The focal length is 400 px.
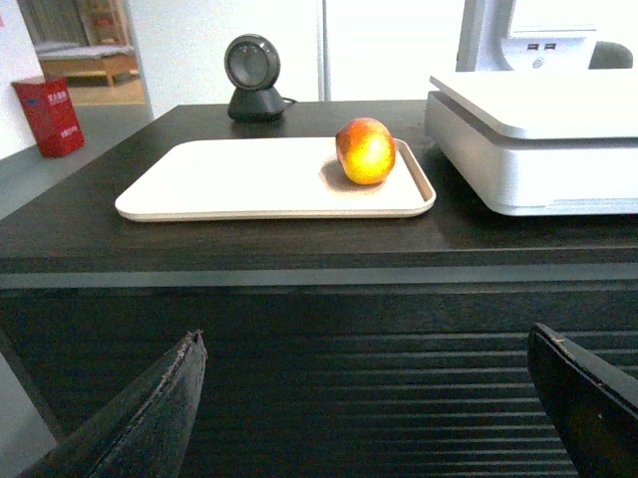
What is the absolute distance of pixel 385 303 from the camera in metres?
0.345

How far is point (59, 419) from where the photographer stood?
1.412 feet

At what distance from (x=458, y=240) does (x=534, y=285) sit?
7.8 cm

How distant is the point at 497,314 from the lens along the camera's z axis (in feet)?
1.145

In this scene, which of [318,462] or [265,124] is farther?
[265,124]

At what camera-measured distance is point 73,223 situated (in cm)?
38.2

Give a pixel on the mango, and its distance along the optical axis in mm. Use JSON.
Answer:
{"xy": [366, 151], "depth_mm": 407}

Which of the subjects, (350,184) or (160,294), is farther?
(350,184)

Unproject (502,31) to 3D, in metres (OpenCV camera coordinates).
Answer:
(0.248, -0.310, 0.569)

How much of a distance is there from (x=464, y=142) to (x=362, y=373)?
0.249 meters

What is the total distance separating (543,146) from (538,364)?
269 millimetres

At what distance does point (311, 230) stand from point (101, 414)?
0.290 m

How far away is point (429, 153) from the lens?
20.42 inches

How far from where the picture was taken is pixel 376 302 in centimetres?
34.5

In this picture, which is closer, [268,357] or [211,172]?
[268,357]

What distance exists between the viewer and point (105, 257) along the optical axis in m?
0.335

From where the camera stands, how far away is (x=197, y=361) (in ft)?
0.313

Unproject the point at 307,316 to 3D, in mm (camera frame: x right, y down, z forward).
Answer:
(-19, 60, 349)
